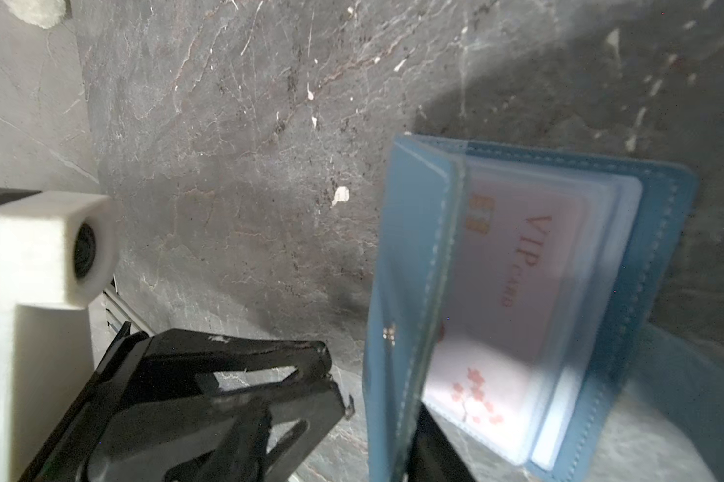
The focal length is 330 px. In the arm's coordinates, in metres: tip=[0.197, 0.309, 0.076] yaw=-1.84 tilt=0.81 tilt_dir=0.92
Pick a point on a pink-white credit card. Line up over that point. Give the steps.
Pink-white credit card: at (521, 288)
Where the gripper would land: (437, 330)
Error right in the picture ≈ 0.032 m
Error up in the picture ≈ 0.028 m
Picture right, in the arm's axes = (cos(yaw), sin(yaw)) = (cos(-1.84), sin(-1.84)) = (-0.266, -0.964)
Picture up, in the arm's axes = (-sin(yaw), cos(yaw)) = (0.964, -0.266)
Move = error right * picture right + error up * picture up = 0.032 * (-0.266, -0.964) + 0.028 * (0.964, -0.266) = (0.018, -0.038) m
Target = tip + move = (0.197, 0.309) + (0.018, -0.038) = (0.215, 0.271) m
Distance to move = sqrt(0.018^2 + (-0.038)^2) = 0.042 m
Lined up before the move (within 0.02 m)? 0.042 >= 0.02, so no
